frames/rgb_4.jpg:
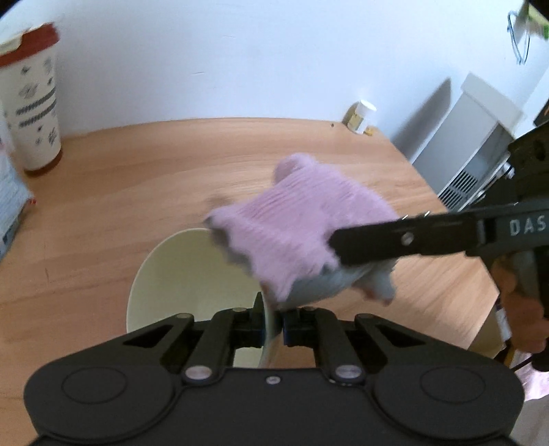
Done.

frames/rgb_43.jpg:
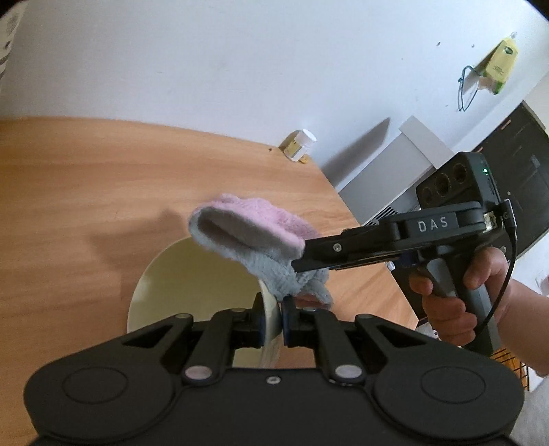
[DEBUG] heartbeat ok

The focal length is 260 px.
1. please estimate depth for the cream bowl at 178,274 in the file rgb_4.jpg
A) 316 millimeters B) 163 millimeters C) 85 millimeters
B) 163 millimeters
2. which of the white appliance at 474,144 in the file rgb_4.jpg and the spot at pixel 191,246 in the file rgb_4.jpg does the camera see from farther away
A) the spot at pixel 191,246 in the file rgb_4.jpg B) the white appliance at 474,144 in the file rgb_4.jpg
B) the white appliance at 474,144 in the file rgb_4.jpg
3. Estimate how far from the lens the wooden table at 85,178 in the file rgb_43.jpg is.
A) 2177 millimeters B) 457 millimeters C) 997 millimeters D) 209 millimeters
D) 209 millimeters
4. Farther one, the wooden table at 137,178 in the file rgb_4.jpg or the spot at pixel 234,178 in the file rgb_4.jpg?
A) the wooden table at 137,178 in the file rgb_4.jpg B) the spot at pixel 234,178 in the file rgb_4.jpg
B) the spot at pixel 234,178 in the file rgb_4.jpg
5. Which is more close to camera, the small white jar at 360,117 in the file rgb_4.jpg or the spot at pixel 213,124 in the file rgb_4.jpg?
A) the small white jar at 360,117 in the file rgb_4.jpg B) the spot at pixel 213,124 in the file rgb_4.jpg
B) the spot at pixel 213,124 in the file rgb_4.jpg
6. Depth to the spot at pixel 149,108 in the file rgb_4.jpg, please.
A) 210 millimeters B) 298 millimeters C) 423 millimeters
B) 298 millimeters
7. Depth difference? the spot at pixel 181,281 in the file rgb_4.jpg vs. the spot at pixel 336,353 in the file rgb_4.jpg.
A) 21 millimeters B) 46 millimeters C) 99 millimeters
C) 99 millimeters
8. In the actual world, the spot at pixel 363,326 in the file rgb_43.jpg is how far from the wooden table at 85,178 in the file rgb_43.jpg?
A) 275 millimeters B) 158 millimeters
A) 275 millimeters
